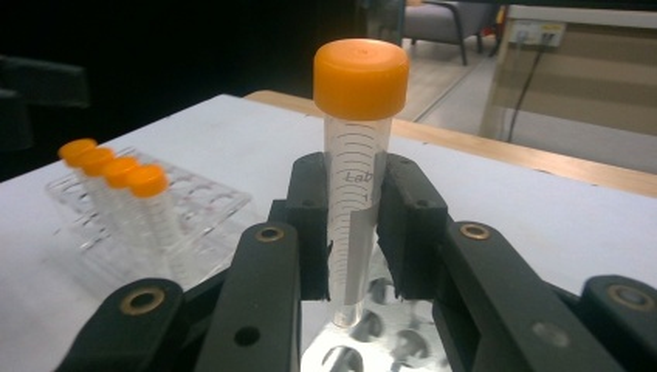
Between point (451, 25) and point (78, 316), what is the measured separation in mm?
3546

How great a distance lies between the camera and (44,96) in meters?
0.201

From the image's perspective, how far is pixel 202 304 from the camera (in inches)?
2.44

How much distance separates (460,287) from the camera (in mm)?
64

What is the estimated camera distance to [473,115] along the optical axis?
226.2 cm

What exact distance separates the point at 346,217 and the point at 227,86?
1330 mm

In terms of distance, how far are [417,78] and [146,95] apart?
2474 mm

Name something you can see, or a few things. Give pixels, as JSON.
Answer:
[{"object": "clear plastic tube rack", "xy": [206, 205]}]

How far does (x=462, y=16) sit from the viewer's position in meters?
3.105

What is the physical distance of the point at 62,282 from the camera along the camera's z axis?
282mm

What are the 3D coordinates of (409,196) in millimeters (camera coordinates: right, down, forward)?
(18, 2, 74)

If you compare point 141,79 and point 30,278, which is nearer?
point 30,278

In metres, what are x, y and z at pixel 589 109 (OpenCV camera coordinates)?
(1.014, -0.298, 1.297)

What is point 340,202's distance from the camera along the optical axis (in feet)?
0.274

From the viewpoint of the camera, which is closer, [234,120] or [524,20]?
[234,120]

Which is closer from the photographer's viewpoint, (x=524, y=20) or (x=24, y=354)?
(x=24, y=354)

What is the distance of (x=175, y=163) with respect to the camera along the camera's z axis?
44.0cm
